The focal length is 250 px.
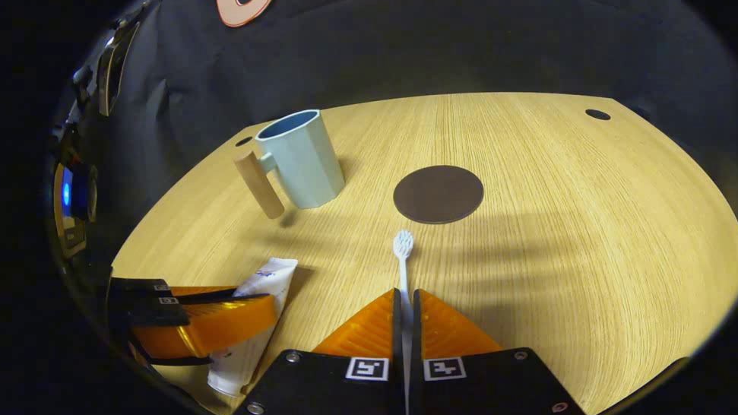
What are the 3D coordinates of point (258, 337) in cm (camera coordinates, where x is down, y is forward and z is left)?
(10.0, 13.1, 7.8)

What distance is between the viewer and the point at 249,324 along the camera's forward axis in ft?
0.397

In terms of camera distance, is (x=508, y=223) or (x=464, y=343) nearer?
(x=464, y=343)

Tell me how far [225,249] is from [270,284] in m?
0.124

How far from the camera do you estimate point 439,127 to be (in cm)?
31.9

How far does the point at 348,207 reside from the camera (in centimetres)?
23.5

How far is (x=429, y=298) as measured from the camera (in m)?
0.130

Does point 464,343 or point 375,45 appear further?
point 375,45

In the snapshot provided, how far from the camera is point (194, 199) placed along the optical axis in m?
0.364

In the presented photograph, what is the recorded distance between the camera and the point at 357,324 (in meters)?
0.106

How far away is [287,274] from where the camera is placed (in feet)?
0.527

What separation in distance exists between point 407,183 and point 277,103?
517 mm

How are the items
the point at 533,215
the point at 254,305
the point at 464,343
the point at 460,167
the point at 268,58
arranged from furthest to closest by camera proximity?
1. the point at 268,58
2. the point at 460,167
3. the point at 533,215
4. the point at 254,305
5. the point at 464,343

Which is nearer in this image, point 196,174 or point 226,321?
point 226,321

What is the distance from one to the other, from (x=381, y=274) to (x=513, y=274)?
9.2 centimetres

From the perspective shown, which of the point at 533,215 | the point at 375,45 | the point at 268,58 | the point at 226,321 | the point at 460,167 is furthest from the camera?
the point at 268,58

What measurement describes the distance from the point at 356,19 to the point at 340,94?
0.204m

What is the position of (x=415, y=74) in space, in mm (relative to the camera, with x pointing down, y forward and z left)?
(-301, 416, -85)

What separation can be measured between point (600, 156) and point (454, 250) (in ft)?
0.756

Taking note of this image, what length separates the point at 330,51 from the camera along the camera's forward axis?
1.375 feet

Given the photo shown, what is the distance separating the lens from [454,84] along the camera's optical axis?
0.408 meters

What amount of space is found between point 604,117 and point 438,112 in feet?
1.009

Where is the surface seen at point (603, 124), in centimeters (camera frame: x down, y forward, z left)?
(-14.1, 22.3, -36.1)
